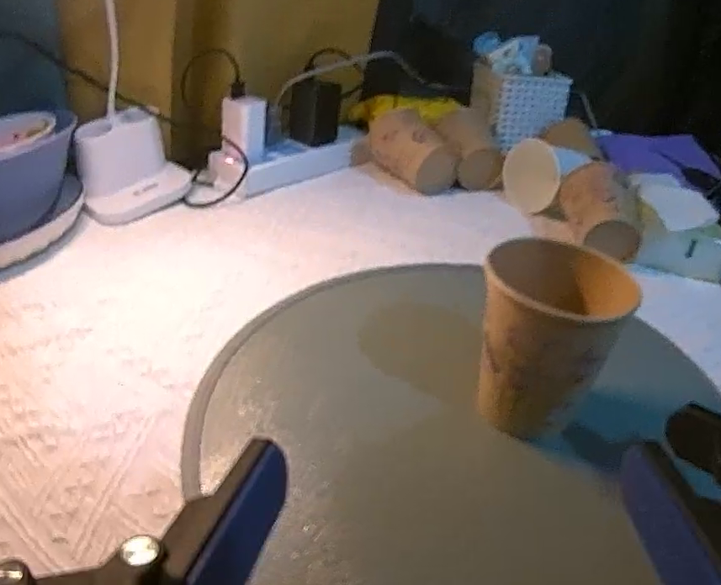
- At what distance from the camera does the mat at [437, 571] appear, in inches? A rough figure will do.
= 7
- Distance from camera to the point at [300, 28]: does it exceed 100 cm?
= no
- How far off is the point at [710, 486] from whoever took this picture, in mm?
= 207
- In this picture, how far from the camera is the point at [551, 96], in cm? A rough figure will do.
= 55
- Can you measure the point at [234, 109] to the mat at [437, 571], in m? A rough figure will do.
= 0.43
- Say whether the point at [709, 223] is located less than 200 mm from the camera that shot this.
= no
